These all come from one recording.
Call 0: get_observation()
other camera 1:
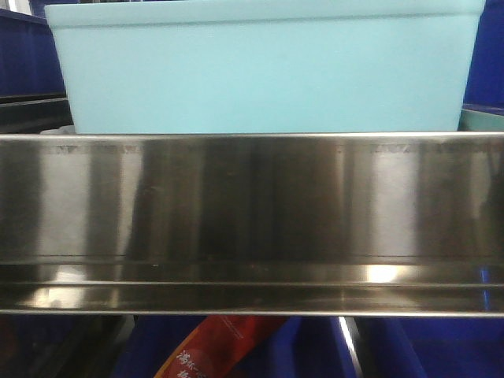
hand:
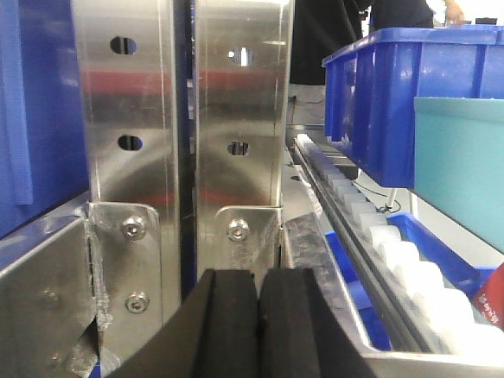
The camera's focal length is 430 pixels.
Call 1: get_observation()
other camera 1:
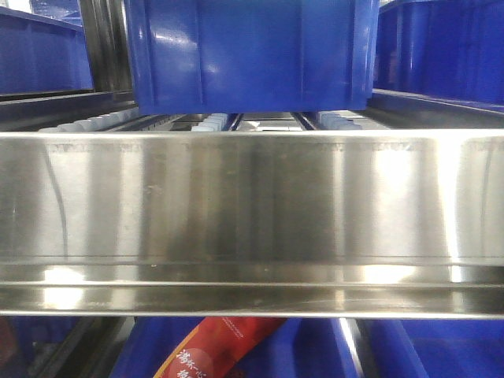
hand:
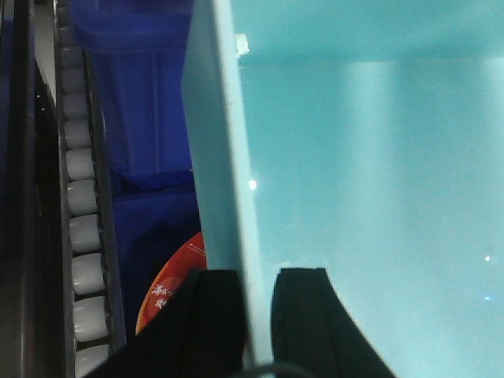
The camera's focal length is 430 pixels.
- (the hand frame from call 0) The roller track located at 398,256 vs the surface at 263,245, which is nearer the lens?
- The surface at 263,245
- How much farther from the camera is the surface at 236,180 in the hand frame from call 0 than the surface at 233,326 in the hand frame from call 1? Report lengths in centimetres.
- 15.0 centimeters
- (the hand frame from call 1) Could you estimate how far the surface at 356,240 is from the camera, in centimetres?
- 22.0 centimeters
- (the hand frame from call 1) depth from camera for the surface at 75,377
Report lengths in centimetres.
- 32.7 centimeters
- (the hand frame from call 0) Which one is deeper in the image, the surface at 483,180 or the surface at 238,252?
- The surface at 483,180
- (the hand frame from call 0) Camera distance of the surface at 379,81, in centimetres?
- 47.1 centimeters
